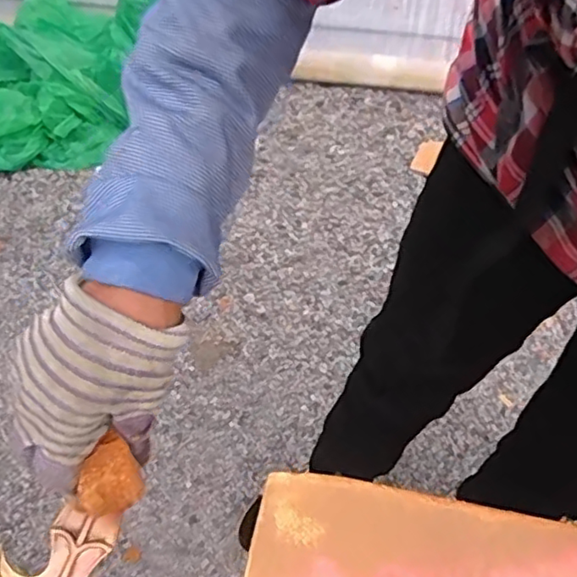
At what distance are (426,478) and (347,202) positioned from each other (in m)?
0.614

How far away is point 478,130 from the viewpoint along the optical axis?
47.0 centimetres

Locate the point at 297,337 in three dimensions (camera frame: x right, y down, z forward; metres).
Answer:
(0.017, 0.094, 1.156)

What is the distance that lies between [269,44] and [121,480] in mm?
232

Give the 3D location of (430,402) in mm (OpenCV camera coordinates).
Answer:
(165, 133, 715)

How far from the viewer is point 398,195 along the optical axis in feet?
4.590

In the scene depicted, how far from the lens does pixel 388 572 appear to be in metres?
0.249

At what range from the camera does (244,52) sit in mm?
304

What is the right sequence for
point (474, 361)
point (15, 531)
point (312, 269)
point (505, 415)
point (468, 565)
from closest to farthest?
point (468, 565), point (474, 361), point (15, 531), point (505, 415), point (312, 269)

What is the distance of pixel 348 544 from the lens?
0.255 meters

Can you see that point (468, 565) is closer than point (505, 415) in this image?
Yes

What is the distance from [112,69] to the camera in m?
1.363

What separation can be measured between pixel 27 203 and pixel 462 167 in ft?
3.345

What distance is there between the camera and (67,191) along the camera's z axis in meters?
1.323

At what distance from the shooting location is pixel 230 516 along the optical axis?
0.963 metres

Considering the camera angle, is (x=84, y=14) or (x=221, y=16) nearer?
(x=221, y=16)

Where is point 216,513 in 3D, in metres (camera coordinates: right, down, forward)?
(-0.117, 0.366, 0.966)

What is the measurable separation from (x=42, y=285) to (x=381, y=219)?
0.713 m

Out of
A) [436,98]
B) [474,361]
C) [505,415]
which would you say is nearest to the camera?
[474,361]

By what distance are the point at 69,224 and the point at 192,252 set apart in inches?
42.45

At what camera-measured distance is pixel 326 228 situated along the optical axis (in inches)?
51.74

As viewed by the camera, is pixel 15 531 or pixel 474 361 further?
pixel 15 531
